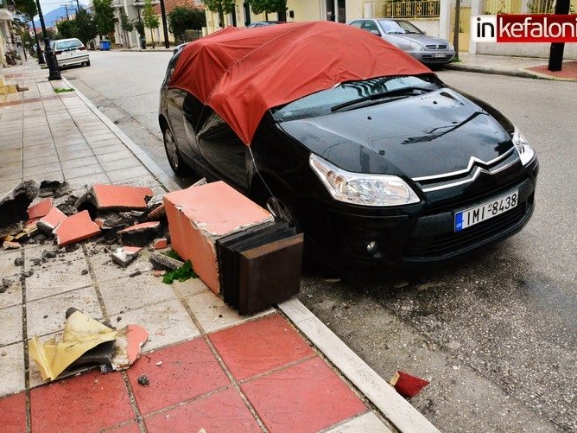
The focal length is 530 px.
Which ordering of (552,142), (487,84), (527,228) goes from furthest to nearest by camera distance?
1. (487,84)
2. (552,142)
3. (527,228)

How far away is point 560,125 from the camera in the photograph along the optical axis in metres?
8.26

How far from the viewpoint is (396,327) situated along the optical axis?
342cm

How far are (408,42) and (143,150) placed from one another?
1065 centimetres

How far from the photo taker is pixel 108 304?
365 centimetres

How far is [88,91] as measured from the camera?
18466 mm

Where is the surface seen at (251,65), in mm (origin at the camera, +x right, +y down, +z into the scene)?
(-340, -1400, 4932)

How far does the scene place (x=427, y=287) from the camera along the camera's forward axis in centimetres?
383

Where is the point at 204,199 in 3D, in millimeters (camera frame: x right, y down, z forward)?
(-637, -131, 4024)

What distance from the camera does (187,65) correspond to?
5.66 meters

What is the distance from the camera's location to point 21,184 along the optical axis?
16.5ft

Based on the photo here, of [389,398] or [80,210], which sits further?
[80,210]

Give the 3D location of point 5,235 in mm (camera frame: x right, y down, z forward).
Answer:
(-2519, 169, 4730)

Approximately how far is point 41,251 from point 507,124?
158 inches

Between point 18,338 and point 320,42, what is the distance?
343 cm

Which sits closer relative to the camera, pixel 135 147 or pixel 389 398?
pixel 389 398

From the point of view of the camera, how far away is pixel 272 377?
9.41ft

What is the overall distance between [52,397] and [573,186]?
17.3 feet

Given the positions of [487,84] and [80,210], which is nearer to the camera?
[80,210]

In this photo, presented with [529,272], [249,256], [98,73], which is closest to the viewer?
[249,256]

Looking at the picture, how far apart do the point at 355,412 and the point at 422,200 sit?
1390mm

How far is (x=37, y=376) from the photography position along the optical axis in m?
2.94

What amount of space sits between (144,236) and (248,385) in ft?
6.98
